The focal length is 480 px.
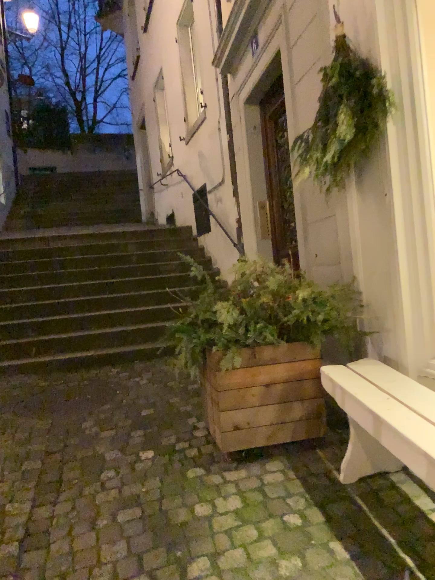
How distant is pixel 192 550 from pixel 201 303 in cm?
112

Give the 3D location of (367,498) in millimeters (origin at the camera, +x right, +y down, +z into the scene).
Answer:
(592, 844, 1896)

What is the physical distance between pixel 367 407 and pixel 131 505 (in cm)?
110

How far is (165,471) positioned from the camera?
2.33 meters

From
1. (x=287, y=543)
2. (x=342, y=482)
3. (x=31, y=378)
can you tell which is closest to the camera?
(x=287, y=543)

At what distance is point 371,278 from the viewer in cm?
229

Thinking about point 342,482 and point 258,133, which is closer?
point 342,482

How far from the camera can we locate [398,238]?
203 centimetres

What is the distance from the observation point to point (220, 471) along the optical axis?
2.26 m

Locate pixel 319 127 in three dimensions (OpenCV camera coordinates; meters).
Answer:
(0.45, -0.68, 2.10)

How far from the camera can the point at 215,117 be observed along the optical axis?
4961mm

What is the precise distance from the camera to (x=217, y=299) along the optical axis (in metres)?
2.48

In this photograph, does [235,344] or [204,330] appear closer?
[235,344]

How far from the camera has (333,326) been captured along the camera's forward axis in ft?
7.44

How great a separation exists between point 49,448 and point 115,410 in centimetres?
59

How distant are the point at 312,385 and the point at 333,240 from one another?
2.70ft

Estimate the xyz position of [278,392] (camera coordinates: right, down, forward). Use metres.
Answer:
(0.30, 0.51, 2.29)

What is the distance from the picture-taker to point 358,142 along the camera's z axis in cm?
208

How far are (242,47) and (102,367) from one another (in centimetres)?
298

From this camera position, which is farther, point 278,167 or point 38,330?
point 38,330

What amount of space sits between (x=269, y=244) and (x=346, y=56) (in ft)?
6.71

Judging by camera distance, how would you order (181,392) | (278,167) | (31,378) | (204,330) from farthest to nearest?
(31,378) → (278,167) → (181,392) → (204,330)

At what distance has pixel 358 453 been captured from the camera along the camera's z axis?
209 centimetres
